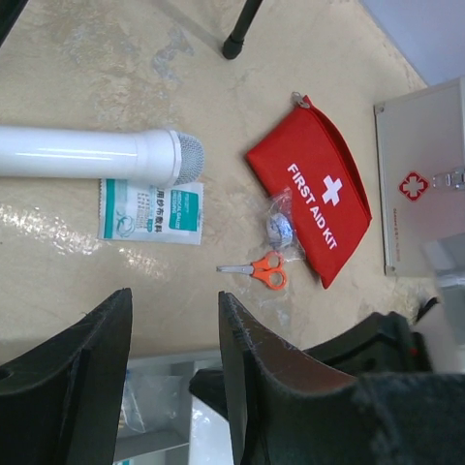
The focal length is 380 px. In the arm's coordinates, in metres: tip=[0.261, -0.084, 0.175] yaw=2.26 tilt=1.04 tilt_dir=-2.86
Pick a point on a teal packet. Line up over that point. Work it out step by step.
Teal packet: pixel (151, 210)
Spot straight below the gripper: (58, 280)
Gap right in the image ≈ 0.075 m
Gap up in the image ≈ 0.058 m
Image right, in the arm's axes = (cos(yaw), sin(yaw)) = (cos(2.26), sin(2.26)) = (-0.636, 0.772)
Image up, in the arm's axes = (-sin(yaw), cos(yaw)) = (-0.772, -0.636)
Move = gap right * image right + gap up * image up = 0.075 * (-0.636, 0.772) + 0.058 * (-0.772, -0.636) = (-0.092, 0.021) m
New position = tip + move = (0.261, -0.084) + (-0.092, 0.021) = (0.169, -0.063) m
Length of the move = sqrt((-0.092)^2 + 0.021^2) = 0.094 m
Already lined up (within 0.02 m)? 0.094 >= 0.02, so no
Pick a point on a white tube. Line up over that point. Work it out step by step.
White tube: pixel (34, 152)
Spot straight below the gripper: (58, 280)
Gap right in the image ≈ -0.027 m
Gap up in the image ≈ 0.085 m
Image right, in the arm's axes = (cos(yaw), sin(yaw)) = (cos(2.26), sin(2.26)) = (-0.636, 0.772)
Image up, in the arm's axes = (-sin(yaw), cos(yaw)) = (-0.772, -0.636)
Move = gap right * image right + gap up * image up = -0.027 * (-0.636, 0.772) + 0.085 * (-0.772, -0.636) = (-0.048, -0.075) m
New position = tip + move = (0.261, -0.084) + (-0.048, -0.075) = (0.213, -0.159) m
Length of the move = sqrt((-0.048)^2 + (-0.075)^2) = 0.089 m
Already lined up (within 0.02 m)? 0.089 >= 0.02, so no
